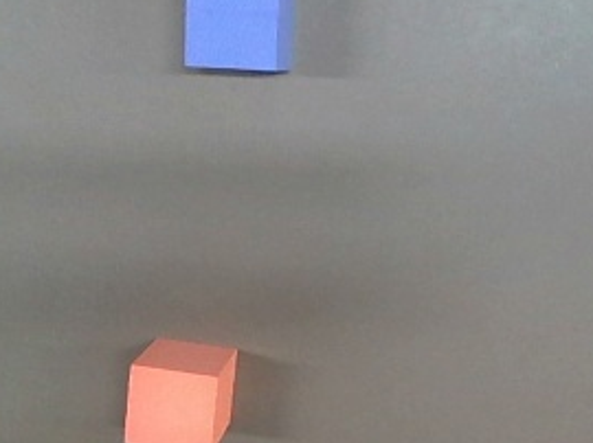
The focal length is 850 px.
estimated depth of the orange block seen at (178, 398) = 23.5 in
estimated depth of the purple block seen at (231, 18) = 21.2 in
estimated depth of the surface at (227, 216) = 24.7 in
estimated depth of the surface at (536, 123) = 22.8 in
